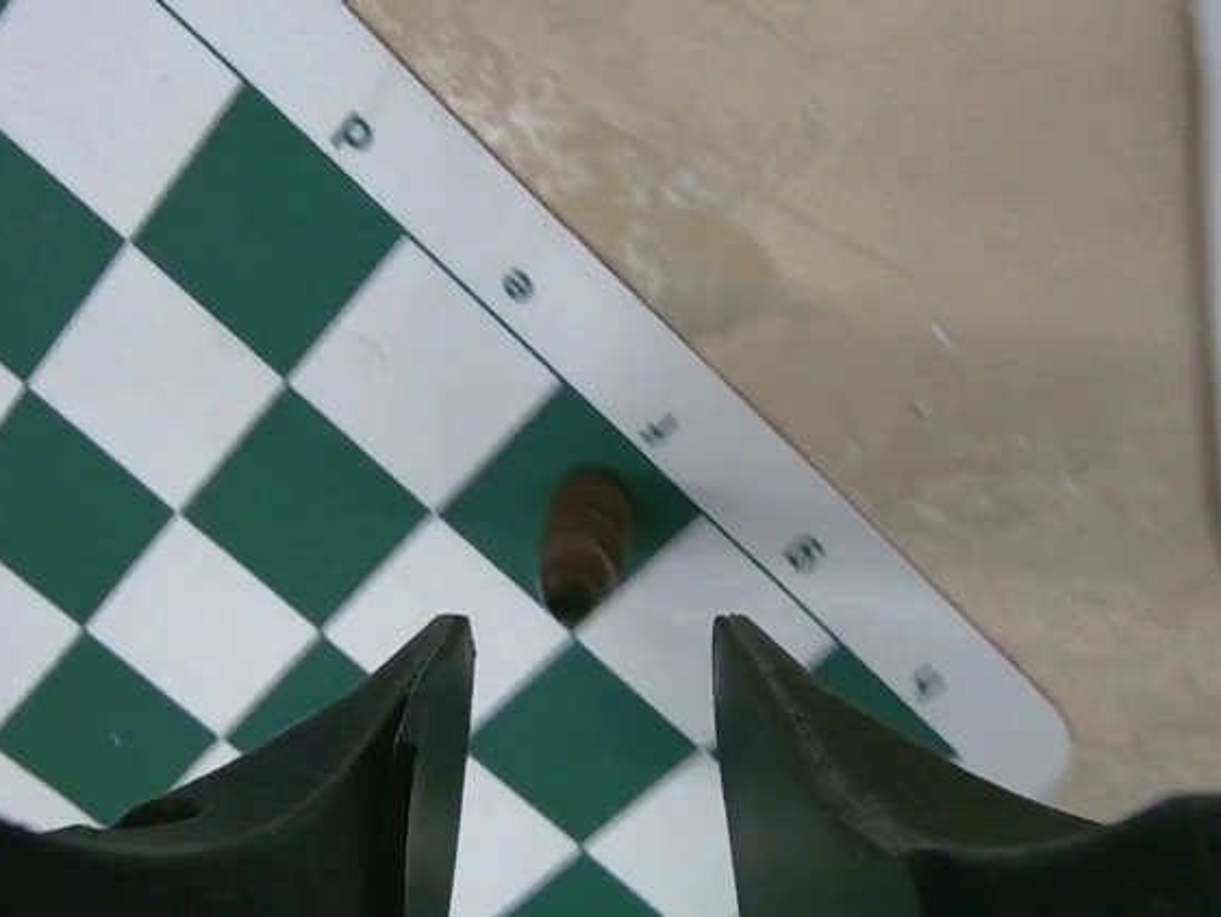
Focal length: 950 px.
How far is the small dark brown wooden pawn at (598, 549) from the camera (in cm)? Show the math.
Actual span: about 1.4 cm
Edge pixels: (545, 537), (627, 557)
Apparent span = sqrt((627 - 545)^2 + (557 - 537)^2) = 84 px
Distance from the camera = focal length * actual span / apparent span = 950 * 1.4 / 84 = 15.8 cm
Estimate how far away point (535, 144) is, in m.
0.16
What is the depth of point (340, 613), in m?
0.19
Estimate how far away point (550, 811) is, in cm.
20.5
